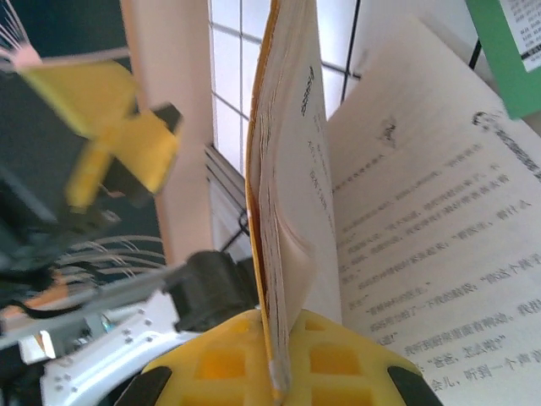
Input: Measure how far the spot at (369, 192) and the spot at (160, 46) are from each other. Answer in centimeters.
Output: about 41.0 cm
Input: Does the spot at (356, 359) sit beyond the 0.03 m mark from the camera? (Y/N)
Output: Y
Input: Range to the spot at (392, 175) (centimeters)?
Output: about 25.1 cm
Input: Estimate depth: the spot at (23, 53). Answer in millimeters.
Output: about 440 mm
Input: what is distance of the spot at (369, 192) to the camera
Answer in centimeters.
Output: about 27.5 cm
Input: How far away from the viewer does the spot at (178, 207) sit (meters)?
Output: about 0.680 m
